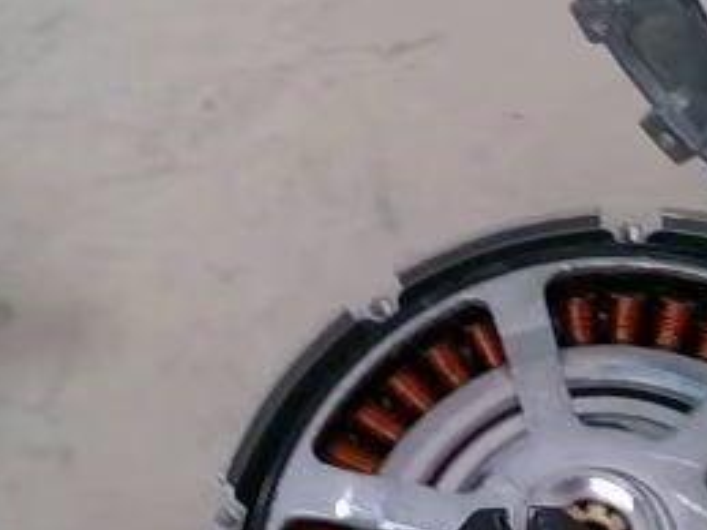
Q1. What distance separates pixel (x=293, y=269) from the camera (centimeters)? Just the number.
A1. 18.7

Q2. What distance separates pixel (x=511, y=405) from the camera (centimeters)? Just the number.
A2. 12.8

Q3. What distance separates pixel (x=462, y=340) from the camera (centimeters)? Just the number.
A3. 13.6

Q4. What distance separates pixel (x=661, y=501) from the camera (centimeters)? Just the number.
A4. 11.5

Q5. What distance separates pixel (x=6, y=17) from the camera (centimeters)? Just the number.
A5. 25.7

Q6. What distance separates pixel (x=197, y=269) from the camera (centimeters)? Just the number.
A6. 19.3

